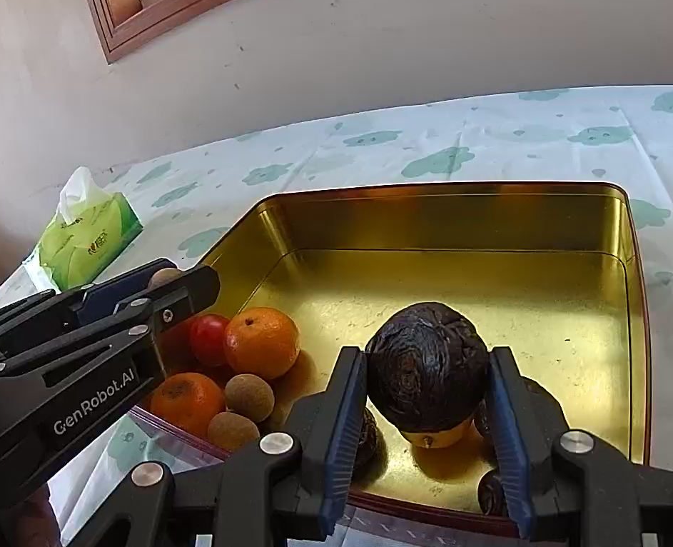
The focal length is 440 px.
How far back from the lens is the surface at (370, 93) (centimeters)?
Somewhere near 65.8 centimeters.
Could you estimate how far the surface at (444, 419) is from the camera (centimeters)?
Close to 10.6 centimeters.
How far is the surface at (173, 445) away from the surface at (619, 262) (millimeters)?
Just about 270 millimeters.
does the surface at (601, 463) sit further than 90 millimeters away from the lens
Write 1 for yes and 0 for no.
0
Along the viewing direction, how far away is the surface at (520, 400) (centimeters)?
Depth: 8.4 centimeters.
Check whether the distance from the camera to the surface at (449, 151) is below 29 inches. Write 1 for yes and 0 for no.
1
